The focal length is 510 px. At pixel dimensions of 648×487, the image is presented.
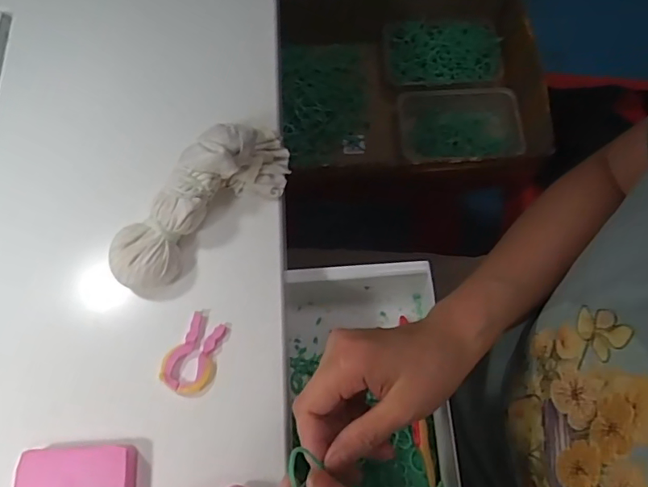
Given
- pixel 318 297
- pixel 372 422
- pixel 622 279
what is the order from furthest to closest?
pixel 318 297 > pixel 372 422 > pixel 622 279

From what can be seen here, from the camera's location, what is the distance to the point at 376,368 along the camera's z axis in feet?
0.953

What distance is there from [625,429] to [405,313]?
23.1 centimetres

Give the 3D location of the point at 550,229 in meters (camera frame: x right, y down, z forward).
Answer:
(0.159, -0.010, 0.358)

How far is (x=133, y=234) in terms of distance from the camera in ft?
1.224

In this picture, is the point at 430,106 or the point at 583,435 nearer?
the point at 583,435

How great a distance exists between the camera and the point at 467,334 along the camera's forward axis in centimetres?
31.7

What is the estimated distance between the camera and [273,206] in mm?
408

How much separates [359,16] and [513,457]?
620mm

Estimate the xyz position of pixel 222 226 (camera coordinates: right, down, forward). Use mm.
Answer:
(-81, -13, 407)

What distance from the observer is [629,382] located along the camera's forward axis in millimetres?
261

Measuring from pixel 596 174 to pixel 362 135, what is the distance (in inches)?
16.08

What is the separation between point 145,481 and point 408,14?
26.78 inches

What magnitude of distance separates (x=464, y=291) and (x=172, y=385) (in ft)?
0.688

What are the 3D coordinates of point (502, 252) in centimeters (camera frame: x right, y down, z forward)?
(12.6, 0.7, 36.0)

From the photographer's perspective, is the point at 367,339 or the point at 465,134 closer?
the point at 367,339

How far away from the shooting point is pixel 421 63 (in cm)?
73.3

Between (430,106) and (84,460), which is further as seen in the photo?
(430,106)

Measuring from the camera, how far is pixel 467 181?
683 mm

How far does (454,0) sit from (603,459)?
0.654 m

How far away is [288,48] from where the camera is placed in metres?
0.761

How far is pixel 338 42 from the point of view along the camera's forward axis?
0.788m

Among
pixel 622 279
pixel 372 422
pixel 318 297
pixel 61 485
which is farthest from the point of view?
pixel 318 297
